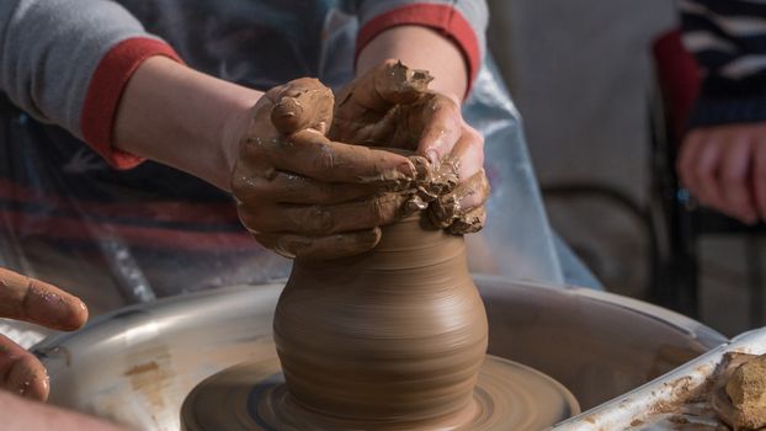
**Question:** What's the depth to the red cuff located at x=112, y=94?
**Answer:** Roughly 101.4 cm.

